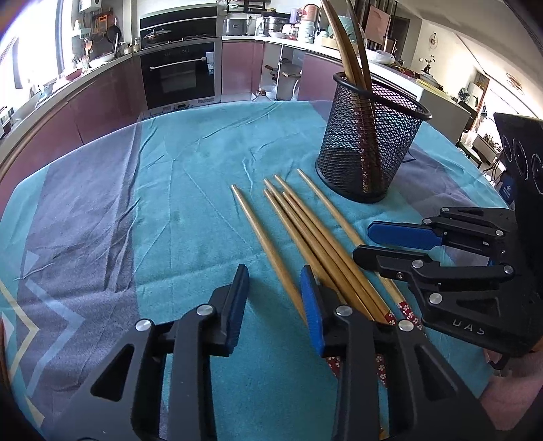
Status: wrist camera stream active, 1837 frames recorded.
Which is further off, point <312, 109> or point <332, 386>? Point <312, 109>.
In this picture, how far from the camera is the oven at pixel <180, 78>? 162.9 cm.
how far point <312, 109> from the oven at pixel <180, 78> 210.7 cm.
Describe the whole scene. Several thin wooden sticks lie on a table covered with a blue patterned cloth, next to a black mesh cup holding more sticks. Black gripper parts reach in from the bottom and right of the view. A kitchen with cabinets, counters and an oven is in the background.
Range to point <276, 139>? 23.0 cm.
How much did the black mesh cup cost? The photo can't show what the cup cost, so I can't tell.
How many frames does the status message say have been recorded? 1837 frames
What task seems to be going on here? It looks like thin wooden sticks are being picked up from the table, perhaps to go into the mesh cup.
